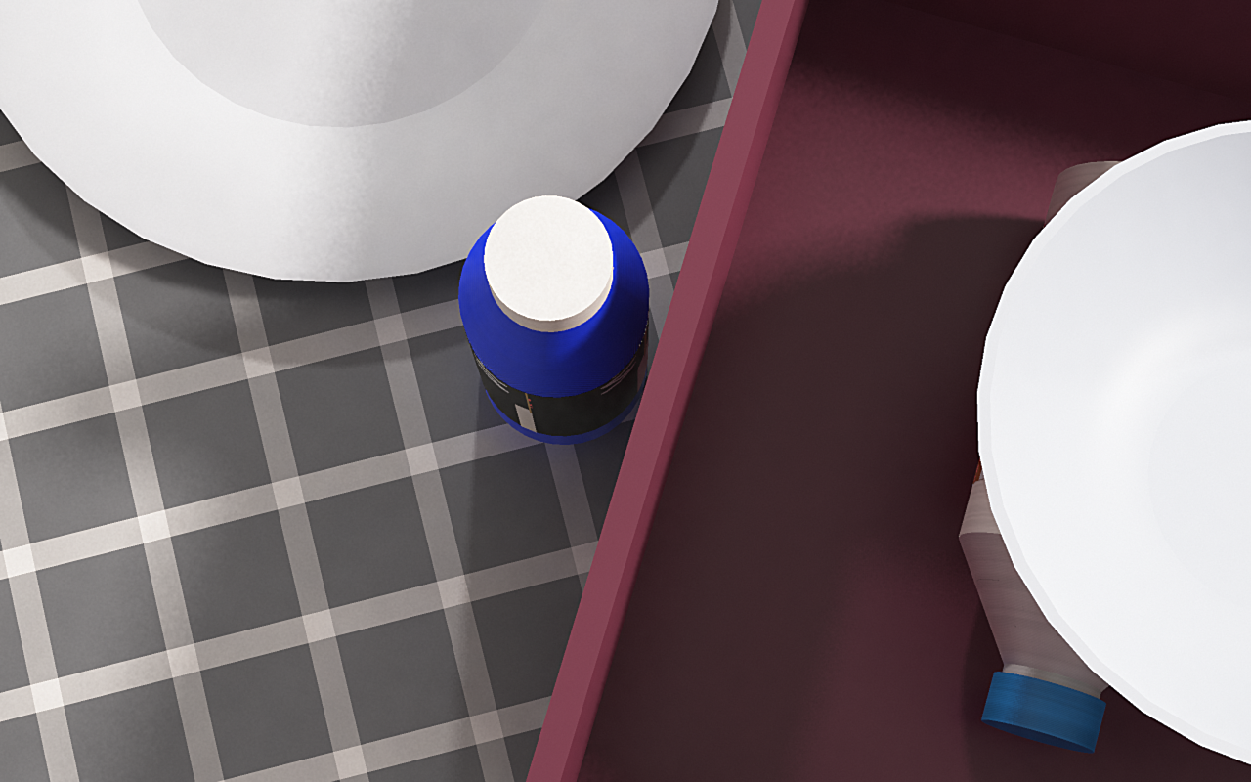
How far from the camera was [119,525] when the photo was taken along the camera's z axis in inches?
25.63

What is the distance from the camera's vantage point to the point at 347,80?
671 millimetres

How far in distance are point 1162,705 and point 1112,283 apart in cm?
11.3

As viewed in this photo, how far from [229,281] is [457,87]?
8.7 centimetres

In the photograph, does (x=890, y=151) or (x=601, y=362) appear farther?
(x=890, y=151)

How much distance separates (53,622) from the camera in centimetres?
64.6

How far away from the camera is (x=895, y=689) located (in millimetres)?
639

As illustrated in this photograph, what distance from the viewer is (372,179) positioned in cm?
65.9

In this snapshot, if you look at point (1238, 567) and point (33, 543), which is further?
point (33, 543)

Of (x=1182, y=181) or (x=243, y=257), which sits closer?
(x=1182, y=181)

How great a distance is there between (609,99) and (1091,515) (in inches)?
7.48

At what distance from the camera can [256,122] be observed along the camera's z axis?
668 millimetres

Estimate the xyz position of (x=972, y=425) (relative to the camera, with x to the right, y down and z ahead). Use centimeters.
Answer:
(9.8, 1.0, 65.2)

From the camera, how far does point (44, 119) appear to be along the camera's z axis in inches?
25.91

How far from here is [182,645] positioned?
0.645 meters

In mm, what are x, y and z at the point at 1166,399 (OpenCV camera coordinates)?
(136, 2, 582)

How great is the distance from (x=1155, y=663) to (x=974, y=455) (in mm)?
120

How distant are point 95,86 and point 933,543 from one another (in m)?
0.273

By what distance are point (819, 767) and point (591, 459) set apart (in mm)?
107

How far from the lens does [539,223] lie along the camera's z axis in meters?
0.540

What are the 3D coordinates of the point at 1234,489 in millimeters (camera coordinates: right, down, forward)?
(151, 24, 573)
